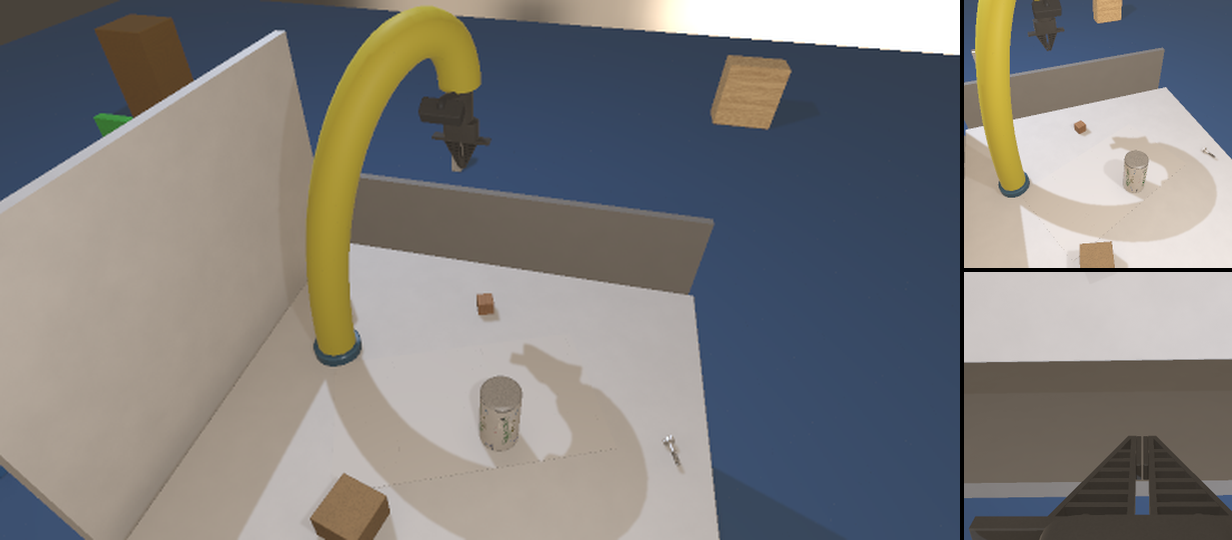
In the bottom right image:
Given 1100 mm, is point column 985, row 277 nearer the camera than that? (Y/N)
Y
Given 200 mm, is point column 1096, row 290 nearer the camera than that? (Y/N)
N
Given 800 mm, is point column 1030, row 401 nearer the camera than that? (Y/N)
Y
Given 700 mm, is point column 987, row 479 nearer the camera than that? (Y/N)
Y
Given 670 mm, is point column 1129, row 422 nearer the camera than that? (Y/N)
Y
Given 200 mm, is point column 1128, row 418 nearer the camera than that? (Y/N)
N
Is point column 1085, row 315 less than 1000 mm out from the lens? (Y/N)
Y
